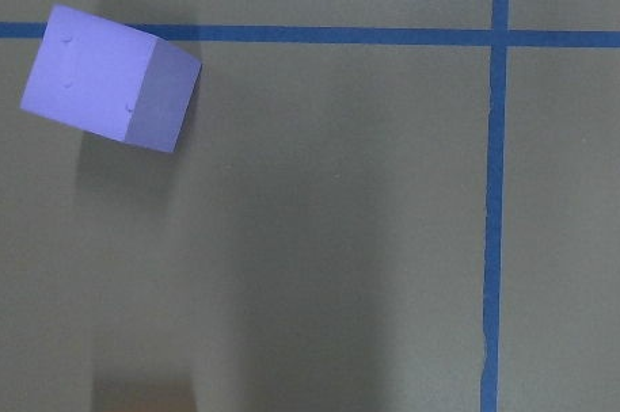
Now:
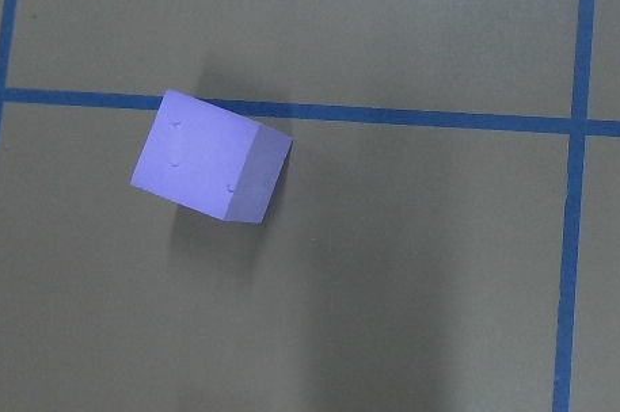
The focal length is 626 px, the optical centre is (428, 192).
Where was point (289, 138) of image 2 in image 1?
[198, 62]
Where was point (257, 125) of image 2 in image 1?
[155, 38]
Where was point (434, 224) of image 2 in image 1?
[355, 145]
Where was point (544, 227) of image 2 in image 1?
[469, 142]
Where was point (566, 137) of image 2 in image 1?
[487, 49]
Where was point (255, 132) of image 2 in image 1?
[153, 45]
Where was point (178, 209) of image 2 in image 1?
[82, 141]
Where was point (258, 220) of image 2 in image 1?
[169, 149]
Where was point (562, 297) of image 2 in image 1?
[489, 213]
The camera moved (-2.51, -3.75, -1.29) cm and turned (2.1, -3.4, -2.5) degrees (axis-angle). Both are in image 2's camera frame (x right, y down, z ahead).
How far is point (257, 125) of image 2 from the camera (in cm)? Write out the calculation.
Same point in image 1: (155, 38)
Lens distortion: small
With the camera's turn undone = (155, 38) rotated by (-2.1, 3.4, 2.5) degrees = (206, 55)
Parallax in y = 55 - 125 = -70 px
Pixels from centre = 55 - 192 = -137 px
Depth = (focal length * move down - pixels from centre * move ahead) / parallax = (626 * (-3.75) - (-137) * (-1.29)) / (-70) = (-2347.5 - 176.73) / (-70) = -2524.23 / (-70) = 36.1 cm
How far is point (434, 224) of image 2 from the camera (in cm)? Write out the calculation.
Same point in image 1: (355, 145)
Lens distortion: small
With the camera's turn undone = (355, 145) rotated by (-2.1, 3.4, 2.5) degrees = (394, 166)
Parallax in y = 166 - 224 = -58 px
Pixels from centre = 166 - 192 = -26 px
Depth = (focal length * move down - pixels from centre * move ahead) / parallax = (626 * (-3.75) - (-26) * (-1.29)) / (-58) = (-2347.5 - 33.54) / (-58) = -2381.04 / (-58) = 41.1 cm
